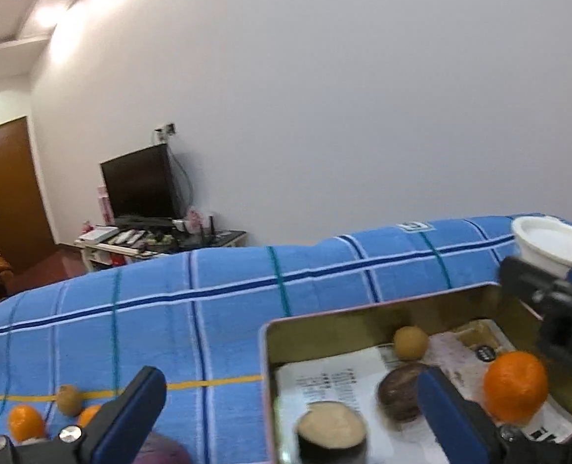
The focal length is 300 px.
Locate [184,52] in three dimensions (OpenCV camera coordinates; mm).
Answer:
(-547, -1026, 1402)

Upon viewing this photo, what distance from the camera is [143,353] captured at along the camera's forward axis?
0.719 feet

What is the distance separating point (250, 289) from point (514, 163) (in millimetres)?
1101

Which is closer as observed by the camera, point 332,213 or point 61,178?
point 332,213

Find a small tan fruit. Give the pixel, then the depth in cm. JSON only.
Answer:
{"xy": [411, 342], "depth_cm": 19.8}

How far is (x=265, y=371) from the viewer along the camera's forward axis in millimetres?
153

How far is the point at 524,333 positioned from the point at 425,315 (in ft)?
0.289

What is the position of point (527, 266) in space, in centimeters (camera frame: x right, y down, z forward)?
(11.4, 1.1, 10.9)

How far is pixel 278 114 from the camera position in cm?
128.8

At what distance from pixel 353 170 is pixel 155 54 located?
1.391 meters

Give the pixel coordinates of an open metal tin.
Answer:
(270, 390)

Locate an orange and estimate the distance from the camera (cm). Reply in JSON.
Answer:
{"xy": [516, 385], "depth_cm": 12.3}

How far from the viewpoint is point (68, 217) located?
2899 millimetres

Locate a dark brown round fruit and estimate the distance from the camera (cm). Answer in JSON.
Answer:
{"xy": [401, 391], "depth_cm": 15.1}

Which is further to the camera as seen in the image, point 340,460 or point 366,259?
point 366,259

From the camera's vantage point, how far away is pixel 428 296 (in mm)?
208

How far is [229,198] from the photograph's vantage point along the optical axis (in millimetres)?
1576

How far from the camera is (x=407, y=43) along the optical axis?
0.918 meters

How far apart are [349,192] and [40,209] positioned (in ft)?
13.303

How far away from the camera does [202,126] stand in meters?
1.515
